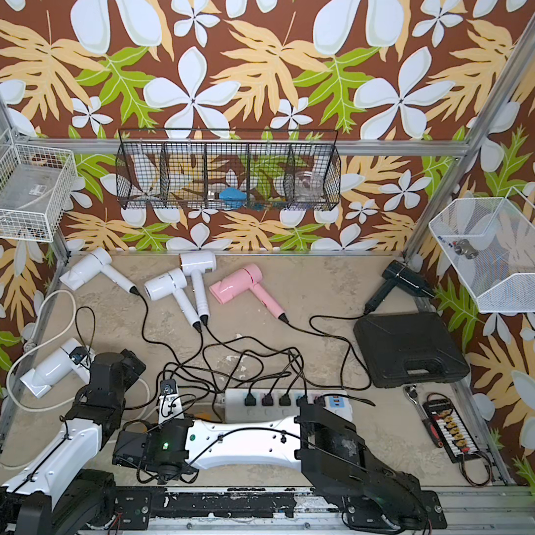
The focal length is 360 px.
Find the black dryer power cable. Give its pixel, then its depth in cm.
(363, 314), 107.2 cm
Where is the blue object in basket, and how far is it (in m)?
(234, 198), 0.957 m
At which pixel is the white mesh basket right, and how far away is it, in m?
(511, 258), 0.829 m
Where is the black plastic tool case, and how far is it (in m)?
(401, 349), 0.932 m
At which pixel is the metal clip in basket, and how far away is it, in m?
(465, 247), 0.870 m
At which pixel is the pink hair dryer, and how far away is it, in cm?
(247, 278), 109.3 cm
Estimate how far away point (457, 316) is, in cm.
103.0
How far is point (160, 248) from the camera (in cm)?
126.8
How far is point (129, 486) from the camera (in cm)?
78.8
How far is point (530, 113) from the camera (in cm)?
78.9
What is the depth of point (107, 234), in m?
1.218
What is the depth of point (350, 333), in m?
1.032
